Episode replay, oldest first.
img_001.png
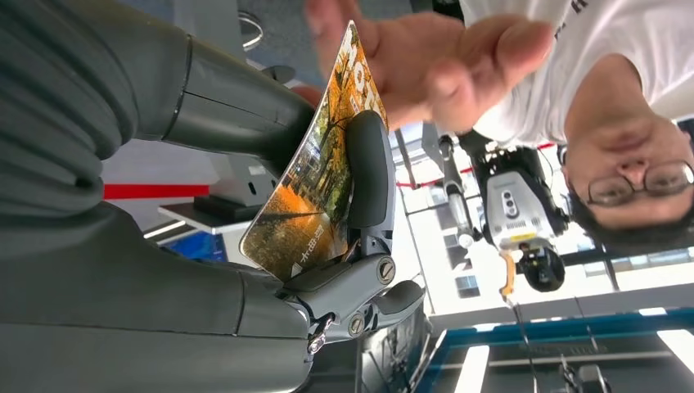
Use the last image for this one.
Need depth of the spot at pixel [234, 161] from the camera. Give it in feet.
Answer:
4.2 ft
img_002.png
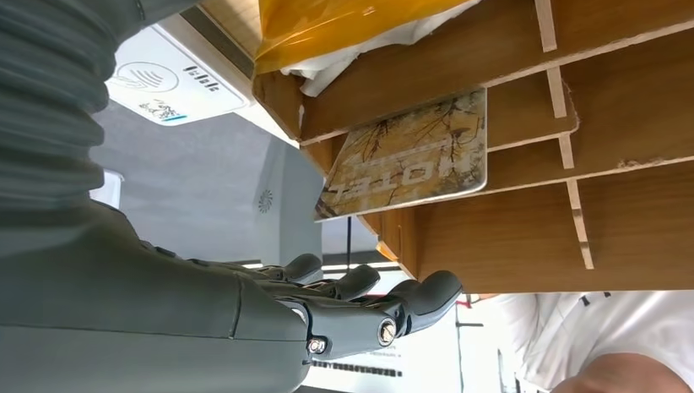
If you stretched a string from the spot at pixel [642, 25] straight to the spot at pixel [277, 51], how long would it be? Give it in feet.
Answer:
0.4 ft
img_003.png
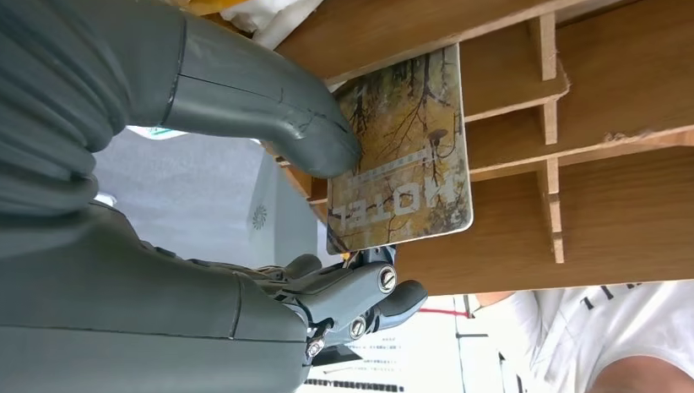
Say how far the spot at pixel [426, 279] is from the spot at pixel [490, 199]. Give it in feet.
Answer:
0.2 ft
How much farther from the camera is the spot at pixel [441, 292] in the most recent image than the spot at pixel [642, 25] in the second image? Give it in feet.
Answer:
0.4 ft
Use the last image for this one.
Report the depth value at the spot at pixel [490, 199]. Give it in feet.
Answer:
0.7 ft
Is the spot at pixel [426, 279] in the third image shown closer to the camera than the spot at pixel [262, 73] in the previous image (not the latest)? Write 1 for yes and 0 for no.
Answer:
0
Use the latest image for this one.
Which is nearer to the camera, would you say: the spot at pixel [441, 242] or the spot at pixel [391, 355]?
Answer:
The spot at pixel [441, 242]
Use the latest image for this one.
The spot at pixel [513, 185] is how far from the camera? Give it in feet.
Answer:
0.7 ft
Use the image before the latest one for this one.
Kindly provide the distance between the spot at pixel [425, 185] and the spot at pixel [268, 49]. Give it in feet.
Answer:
0.3 ft
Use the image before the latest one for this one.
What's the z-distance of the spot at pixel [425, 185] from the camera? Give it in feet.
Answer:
0.3 ft
